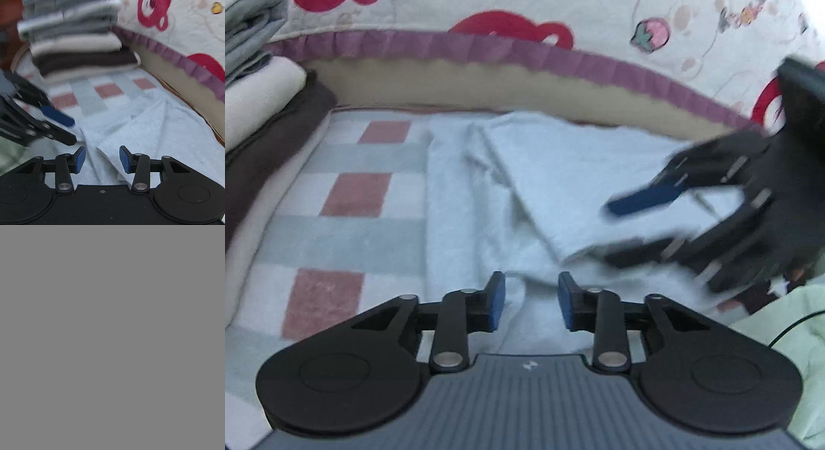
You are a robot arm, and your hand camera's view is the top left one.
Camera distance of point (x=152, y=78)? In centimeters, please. 41.8 cm from the camera.
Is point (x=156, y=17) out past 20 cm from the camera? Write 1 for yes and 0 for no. 1
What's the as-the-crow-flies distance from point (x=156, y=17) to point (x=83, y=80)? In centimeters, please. ~34.2 cm
